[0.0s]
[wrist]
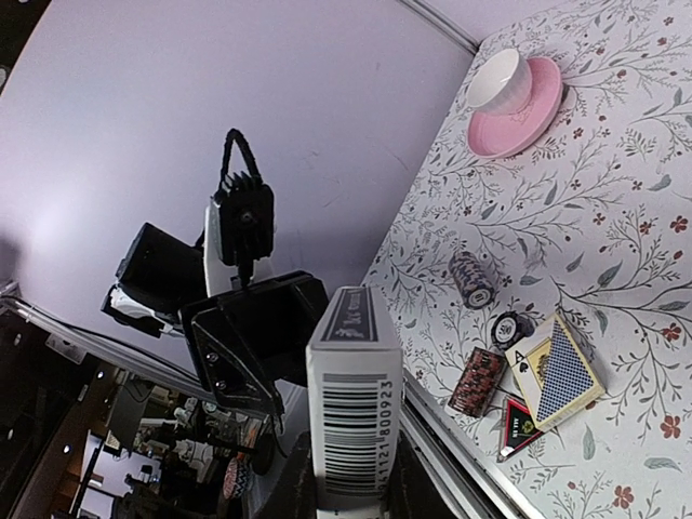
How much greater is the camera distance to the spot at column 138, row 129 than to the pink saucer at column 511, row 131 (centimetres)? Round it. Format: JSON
{"estimate_cm": 12}
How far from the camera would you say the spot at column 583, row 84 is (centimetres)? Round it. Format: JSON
{"estimate_cm": 39}
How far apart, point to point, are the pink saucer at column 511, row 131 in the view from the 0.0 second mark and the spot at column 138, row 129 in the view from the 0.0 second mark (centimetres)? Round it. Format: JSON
{"estimate_cm": 68}
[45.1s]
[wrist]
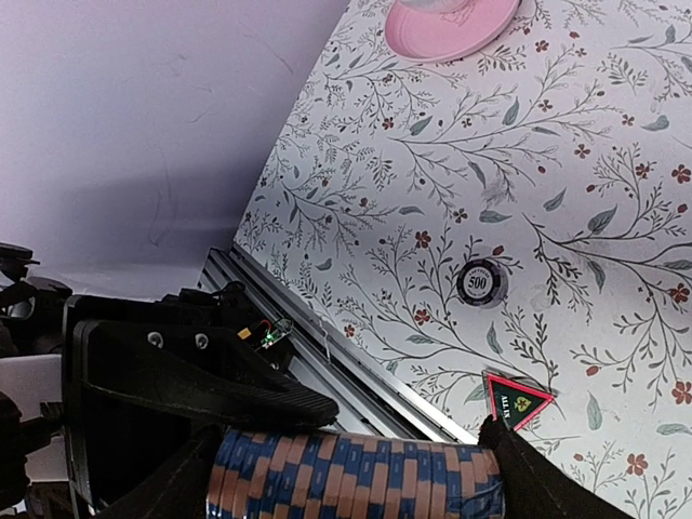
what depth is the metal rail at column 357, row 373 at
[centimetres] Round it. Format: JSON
{"estimate_cm": 38}
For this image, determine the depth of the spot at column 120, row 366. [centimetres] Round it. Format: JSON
{"estimate_cm": 9}
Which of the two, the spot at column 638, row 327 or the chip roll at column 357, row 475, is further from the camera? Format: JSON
{"estimate": "spot at column 638, row 327"}
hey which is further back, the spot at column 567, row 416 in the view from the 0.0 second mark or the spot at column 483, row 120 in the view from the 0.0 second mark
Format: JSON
{"estimate": "spot at column 483, row 120 in the view from the 0.0 second mark"}
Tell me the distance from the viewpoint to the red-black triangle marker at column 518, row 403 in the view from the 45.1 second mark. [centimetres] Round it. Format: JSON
{"estimate_cm": 26}
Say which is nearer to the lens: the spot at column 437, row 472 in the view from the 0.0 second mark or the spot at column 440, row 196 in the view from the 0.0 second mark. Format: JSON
{"estimate": "spot at column 437, row 472 in the view from the 0.0 second mark"}
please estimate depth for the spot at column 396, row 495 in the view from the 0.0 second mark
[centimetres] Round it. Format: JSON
{"estimate_cm": 6}
